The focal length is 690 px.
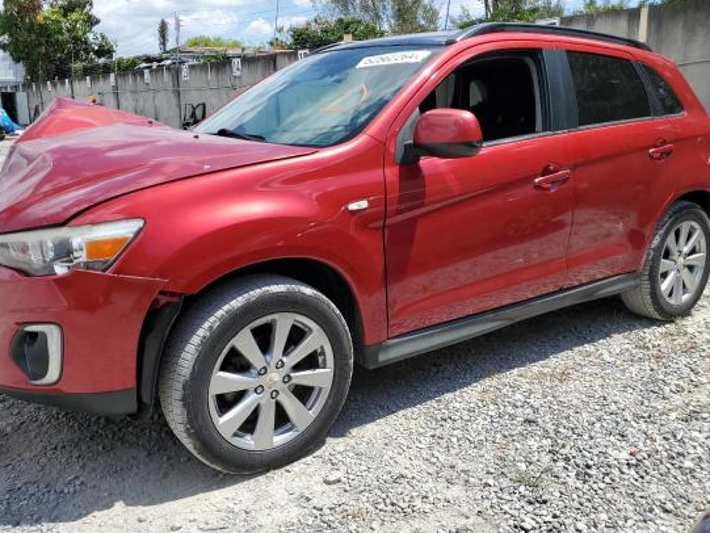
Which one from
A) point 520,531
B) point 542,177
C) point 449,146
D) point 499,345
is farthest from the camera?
point 499,345

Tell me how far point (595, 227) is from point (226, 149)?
2048mm

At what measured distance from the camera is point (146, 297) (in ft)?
7.89

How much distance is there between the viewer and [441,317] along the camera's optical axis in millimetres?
3214

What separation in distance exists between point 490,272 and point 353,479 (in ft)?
3.94

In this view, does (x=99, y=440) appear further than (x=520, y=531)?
Yes

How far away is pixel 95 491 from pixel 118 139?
1475 millimetres

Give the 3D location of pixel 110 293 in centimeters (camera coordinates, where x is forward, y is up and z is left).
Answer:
(237, -9, 84)

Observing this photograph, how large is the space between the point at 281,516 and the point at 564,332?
242cm

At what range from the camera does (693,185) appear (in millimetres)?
4215

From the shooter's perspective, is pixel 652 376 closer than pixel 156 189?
No

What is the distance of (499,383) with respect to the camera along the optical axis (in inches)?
141

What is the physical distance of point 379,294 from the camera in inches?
116

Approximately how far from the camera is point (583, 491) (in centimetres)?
265

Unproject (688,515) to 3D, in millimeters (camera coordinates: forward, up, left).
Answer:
(2516, -906, -1215)

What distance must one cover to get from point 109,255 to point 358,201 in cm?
100

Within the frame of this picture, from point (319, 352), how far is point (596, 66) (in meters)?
2.35

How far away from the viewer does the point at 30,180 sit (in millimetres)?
2706

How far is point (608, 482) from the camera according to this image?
2714mm

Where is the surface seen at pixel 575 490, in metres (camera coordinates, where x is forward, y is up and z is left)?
(2.66, -0.86, -0.85)

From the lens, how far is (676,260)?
4299 millimetres

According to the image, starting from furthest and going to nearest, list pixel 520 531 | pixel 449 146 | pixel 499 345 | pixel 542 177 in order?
1. pixel 499 345
2. pixel 542 177
3. pixel 449 146
4. pixel 520 531
